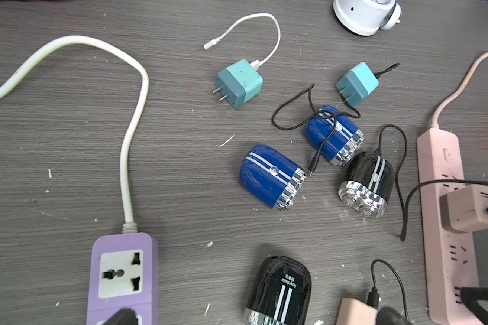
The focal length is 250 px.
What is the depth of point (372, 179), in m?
0.290
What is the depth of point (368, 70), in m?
0.355
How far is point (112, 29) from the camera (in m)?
0.328
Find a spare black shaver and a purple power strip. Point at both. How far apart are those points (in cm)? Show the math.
Spare black shaver: at (278, 295), depth: about 22.6 cm
Purple power strip: at (119, 275), depth: about 20.9 cm
Difference across the image: about 13.7 cm
Depth difference = 22.6 - 20.9 = 1.7 cm
Straight-line distance = sqrt(difference across the image^2 + depth difference^2) = sqrt(13.7^2 + 1.7^2) = 13.8 cm
